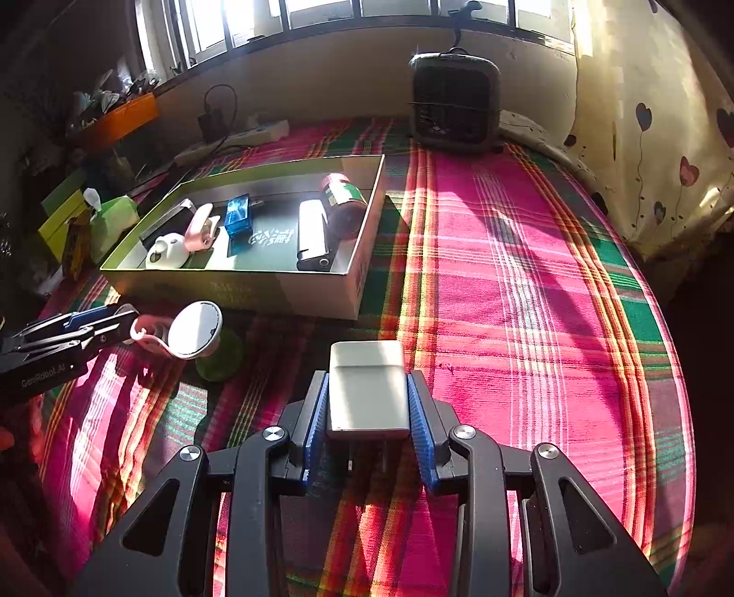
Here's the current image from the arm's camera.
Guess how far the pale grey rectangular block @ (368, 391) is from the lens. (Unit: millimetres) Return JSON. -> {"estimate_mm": 109}
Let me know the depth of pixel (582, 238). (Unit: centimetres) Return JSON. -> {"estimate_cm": 18.6}
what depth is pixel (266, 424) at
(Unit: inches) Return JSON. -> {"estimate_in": 4.8}
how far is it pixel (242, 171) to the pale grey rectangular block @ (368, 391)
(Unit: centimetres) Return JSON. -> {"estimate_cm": 24.9}
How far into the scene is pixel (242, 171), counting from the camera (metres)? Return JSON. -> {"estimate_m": 0.242}
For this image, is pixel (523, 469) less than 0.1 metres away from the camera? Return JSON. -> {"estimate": true}
